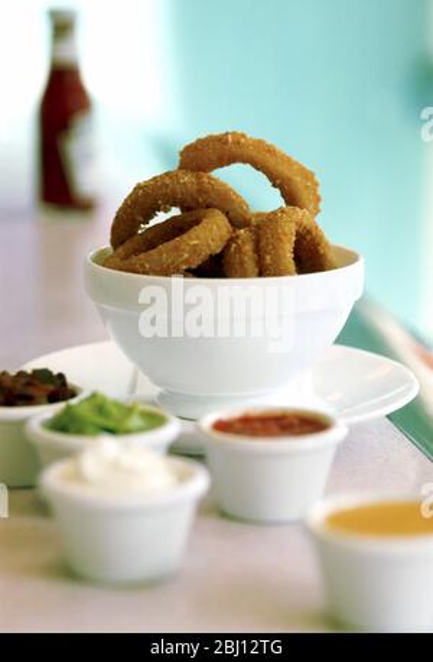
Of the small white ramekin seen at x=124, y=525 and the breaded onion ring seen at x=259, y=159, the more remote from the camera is the breaded onion ring.
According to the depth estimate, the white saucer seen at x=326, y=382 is 1128mm from the camera.
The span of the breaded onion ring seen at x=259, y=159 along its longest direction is 73mm.
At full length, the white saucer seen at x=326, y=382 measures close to 218mm.
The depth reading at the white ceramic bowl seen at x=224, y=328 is 1017mm.
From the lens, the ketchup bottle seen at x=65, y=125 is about 1869mm away.
